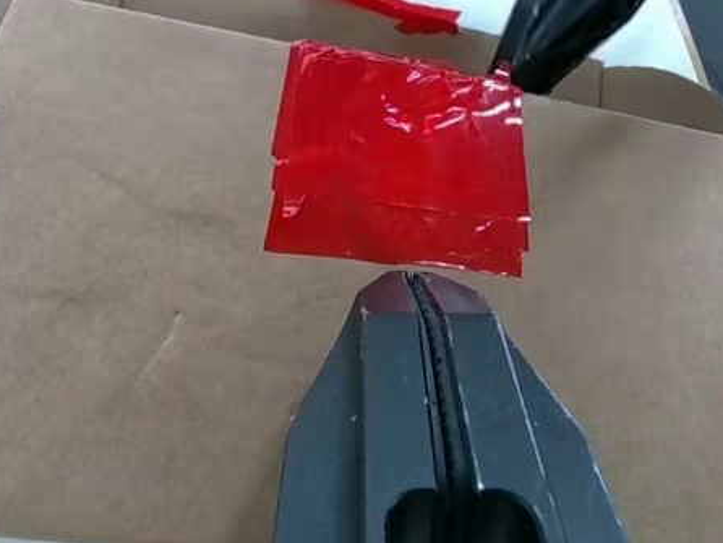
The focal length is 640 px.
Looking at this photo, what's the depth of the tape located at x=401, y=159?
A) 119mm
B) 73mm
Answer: A
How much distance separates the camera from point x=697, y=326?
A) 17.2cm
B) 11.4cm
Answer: B
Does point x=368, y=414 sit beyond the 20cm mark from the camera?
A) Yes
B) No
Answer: B
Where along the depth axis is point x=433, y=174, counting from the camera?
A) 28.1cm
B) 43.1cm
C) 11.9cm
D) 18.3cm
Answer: C
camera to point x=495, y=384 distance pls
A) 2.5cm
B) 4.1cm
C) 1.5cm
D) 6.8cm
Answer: D
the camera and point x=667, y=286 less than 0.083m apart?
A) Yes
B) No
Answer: B
